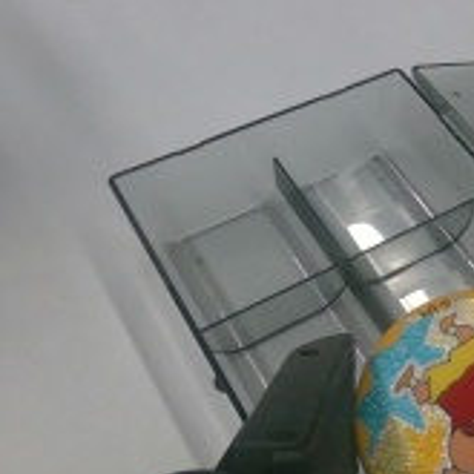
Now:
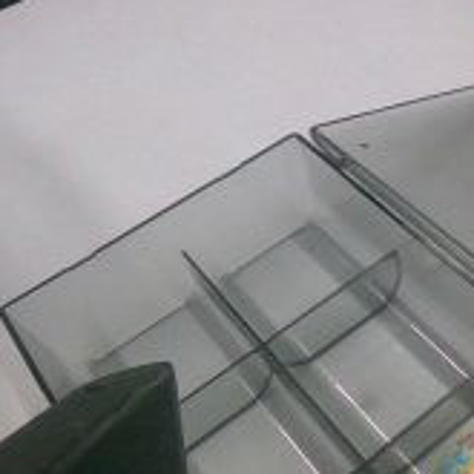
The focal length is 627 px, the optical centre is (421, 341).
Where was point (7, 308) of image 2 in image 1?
[116, 179]
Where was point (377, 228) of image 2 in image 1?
[459, 174]
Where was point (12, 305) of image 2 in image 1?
[122, 177]
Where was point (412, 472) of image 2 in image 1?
hidden
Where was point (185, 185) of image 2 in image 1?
[262, 91]
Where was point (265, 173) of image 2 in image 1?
[363, 100]
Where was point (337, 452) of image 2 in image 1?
hidden
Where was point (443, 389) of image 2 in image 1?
out of view
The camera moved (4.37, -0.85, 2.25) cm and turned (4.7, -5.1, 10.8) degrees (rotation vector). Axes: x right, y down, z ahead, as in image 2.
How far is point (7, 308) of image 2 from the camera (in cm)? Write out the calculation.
Match in image 1: (116, 179)
Lens distortion: too large to triangulate
Estimated depth ~ 20.5 cm
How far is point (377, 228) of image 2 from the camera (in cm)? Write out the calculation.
Match in image 1: (459, 174)
Lens distortion: small
Corrected for the turn = (459, 174) rotated by (-4.7, 5.1, -10.8) degrees = (487, 217)
Disparity in x = 487 - 377 = 110 px
Pixels from centre = 487 - 421 = 66 px
Depth = (focal length * move right - pixels from centre * move ahead) / disparity = (627 * 4.37 - 66 * 2.25) / 110 = (2739.99 - 148.5) / 110 = 2591.49 / 110 = 23.6 cm
